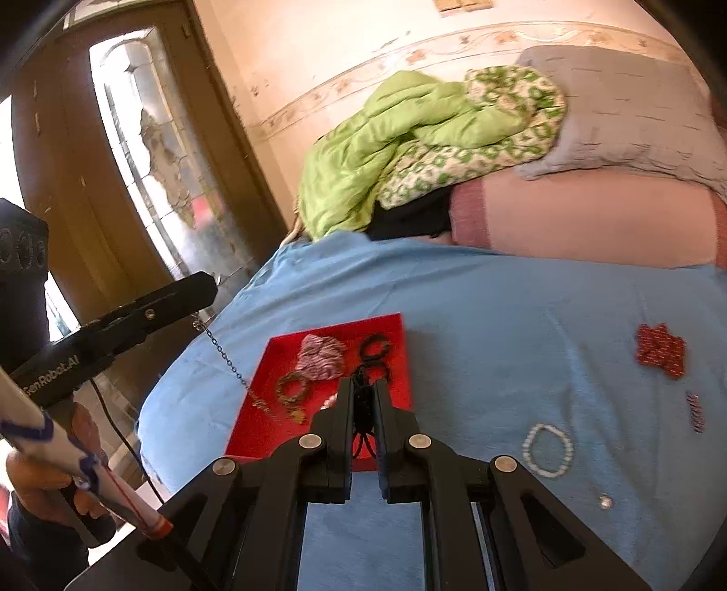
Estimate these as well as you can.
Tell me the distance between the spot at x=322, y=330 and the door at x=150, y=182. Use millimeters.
It comes to 949 mm.
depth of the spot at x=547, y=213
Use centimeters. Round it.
46 cm.
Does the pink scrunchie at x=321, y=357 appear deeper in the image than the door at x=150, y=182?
no
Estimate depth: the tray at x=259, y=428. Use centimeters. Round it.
Roughly 36 cm.
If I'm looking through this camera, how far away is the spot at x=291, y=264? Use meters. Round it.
0.80 m, roughly.
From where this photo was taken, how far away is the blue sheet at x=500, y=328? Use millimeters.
Around 383 mm.
